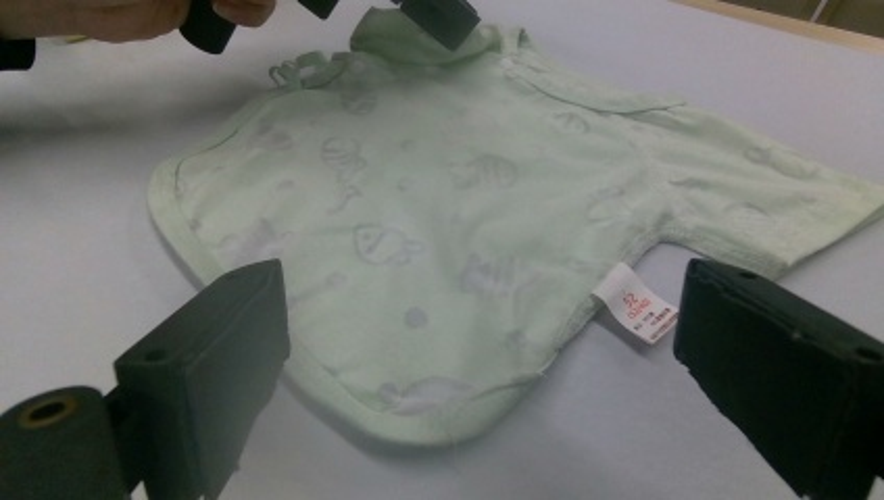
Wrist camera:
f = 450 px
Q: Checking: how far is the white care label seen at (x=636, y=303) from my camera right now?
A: The white care label seen at (x=636, y=303) sits about 0.161m away.
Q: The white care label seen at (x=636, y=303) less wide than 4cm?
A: Yep.
